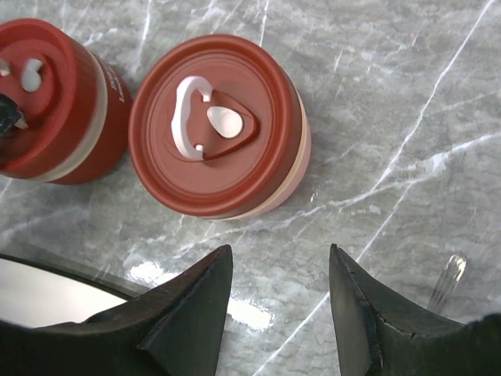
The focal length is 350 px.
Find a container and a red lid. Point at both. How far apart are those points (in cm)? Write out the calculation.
Container: pixel (74, 101), depth ≈ 23.6 cm
Red lid: pixel (243, 168), depth ≈ 21.1 cm
Gap across the image ≈ 12.9 cm
Depth gap = 23.6 − 21.1 = 2.5 cm
Distance = √(gap across the image² + depth gap²) = √(12.9² + 2.5²) = 13.1 cm
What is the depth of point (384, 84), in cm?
26.0
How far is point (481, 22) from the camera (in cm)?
24.8
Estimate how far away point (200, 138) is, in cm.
21.3
